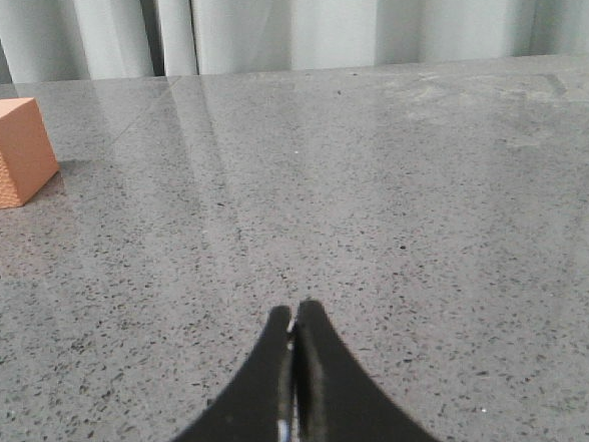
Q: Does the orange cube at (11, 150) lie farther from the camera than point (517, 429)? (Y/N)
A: Y
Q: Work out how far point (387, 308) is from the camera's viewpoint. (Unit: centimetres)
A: 23.3 centimetres
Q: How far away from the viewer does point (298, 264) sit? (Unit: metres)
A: 0.268 metres
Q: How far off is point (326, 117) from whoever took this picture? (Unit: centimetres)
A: 47.1 centimetres
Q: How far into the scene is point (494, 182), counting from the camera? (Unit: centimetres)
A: 33.3 centimetres
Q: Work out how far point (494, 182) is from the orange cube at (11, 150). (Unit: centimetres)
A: 32.8 centimetres
